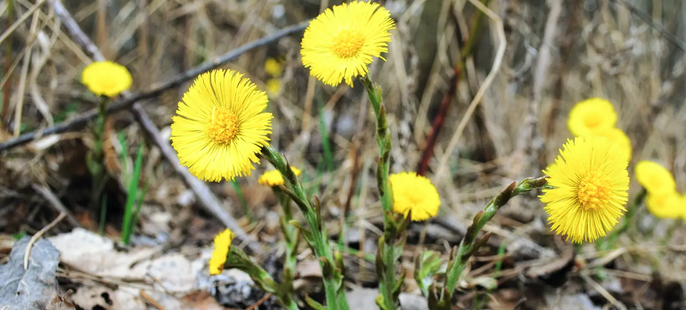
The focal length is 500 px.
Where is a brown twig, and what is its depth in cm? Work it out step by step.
Location: (439, 122)
Endpoints: (420, 174), (461, 60)
Size in pixels = √((461 - 420)² + (174 - 60)²) = 121 px
Actual size ≈ 5.2 cm
Distance = focal length × actual size / size in pixels = 500 × 5.2 / 121 = 21.5 cm
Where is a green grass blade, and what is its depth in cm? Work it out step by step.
Location: (131, 196)
Endpoints: (124, 243), (140, 143)
Size in pixels = √((140 - 124)² + (243 - 143)²) = 101 px
Actual size ≈ 3.9 cm
Distance = focal length × actual size / size in pixels = 500 × 3.9 / 101 = 19.3 cm
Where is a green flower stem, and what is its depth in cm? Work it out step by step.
Location: (476, 227)
Endpoints: (431, 307), (527, 178)
Size in pixels = √((527 - 431)² + (307 - 178)²) = 161 px
Actual size ≈ 3.8 cm
Distance = focal length × actual size / size in pixels = 500 × 3.8 / 161 = 11.8 cm
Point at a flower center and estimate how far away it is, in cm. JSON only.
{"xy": [593, 191], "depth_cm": 10.3}
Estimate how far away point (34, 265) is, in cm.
14.1
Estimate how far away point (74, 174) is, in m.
0.219
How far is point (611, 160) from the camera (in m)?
0.105
